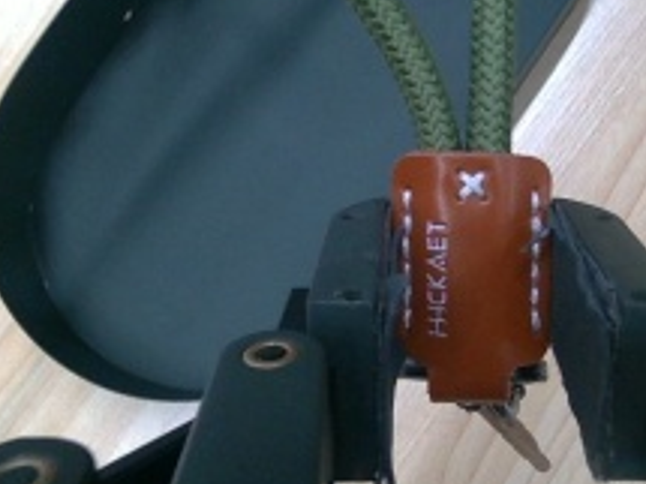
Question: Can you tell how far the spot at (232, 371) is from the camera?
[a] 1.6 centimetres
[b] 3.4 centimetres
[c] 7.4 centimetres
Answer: c

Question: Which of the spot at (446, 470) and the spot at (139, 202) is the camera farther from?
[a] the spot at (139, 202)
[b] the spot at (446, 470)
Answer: a

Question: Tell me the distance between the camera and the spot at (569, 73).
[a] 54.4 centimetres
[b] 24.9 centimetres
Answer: b

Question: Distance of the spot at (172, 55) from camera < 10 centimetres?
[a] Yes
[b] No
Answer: b

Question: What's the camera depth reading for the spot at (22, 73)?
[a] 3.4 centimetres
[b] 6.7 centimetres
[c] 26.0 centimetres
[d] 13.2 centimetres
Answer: c

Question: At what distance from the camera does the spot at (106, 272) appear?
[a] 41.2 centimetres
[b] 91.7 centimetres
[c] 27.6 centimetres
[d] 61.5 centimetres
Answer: c

